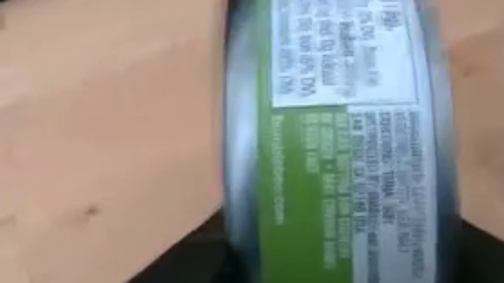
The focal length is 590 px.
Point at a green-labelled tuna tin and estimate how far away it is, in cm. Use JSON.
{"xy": [341, 140], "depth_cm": 8.4}
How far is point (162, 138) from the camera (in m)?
0.229
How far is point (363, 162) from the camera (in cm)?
8.3
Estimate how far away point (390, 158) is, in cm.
8.3
